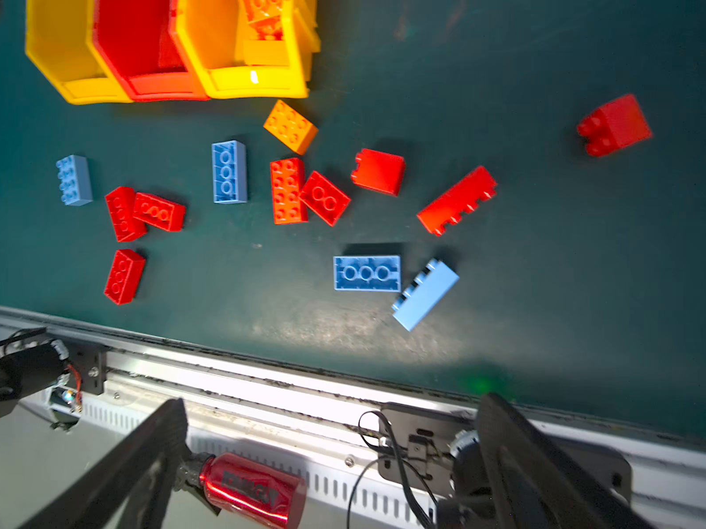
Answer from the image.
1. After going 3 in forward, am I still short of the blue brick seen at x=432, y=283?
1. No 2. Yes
2
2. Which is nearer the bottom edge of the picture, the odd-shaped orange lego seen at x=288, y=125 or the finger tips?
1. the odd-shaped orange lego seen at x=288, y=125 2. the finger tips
2
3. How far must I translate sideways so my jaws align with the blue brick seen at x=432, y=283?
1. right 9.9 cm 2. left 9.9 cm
1
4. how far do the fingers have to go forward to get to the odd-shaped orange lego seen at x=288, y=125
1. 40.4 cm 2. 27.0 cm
2
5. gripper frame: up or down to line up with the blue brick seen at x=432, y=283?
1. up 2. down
2
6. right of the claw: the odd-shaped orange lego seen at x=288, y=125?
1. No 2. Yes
1
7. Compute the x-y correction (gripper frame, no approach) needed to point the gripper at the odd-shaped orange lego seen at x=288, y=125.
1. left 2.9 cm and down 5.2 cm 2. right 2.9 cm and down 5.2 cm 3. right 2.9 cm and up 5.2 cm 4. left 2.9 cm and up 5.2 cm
4
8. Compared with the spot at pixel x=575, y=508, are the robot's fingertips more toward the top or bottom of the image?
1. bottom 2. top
2
